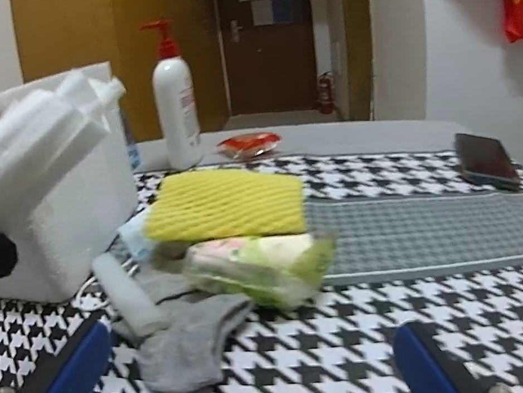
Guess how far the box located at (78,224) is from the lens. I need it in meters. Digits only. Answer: 0.245
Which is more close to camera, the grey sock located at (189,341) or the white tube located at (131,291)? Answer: grey sock
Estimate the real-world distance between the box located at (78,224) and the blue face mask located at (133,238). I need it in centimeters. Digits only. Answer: 4.9
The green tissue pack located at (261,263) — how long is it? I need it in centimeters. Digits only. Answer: 9.0
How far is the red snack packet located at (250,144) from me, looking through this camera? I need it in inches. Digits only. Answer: 17.0
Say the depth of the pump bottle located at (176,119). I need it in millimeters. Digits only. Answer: 406
